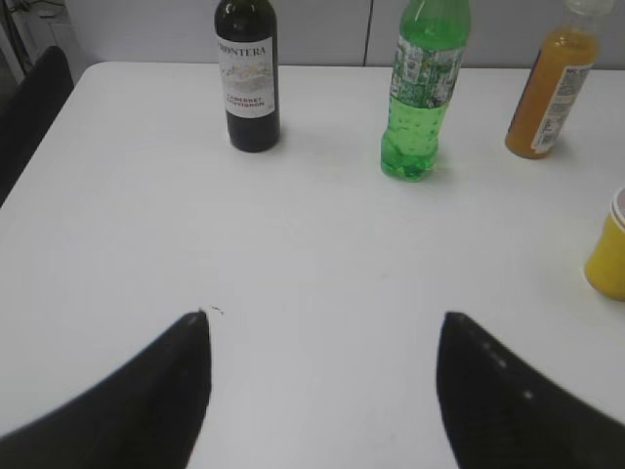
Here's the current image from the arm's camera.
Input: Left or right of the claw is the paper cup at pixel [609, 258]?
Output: right
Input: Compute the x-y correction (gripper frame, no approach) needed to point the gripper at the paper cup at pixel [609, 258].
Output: right 24.0 cm / down 9.6 cm
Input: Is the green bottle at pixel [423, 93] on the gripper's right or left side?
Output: right
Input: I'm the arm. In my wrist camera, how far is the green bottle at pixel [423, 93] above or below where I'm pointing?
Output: up 2.8 cm
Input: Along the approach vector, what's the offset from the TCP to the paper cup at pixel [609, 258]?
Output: about 26.4 cm
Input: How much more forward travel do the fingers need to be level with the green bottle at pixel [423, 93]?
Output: about 35.3 cm
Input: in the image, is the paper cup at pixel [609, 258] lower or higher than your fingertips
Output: higher
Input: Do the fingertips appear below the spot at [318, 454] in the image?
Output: no
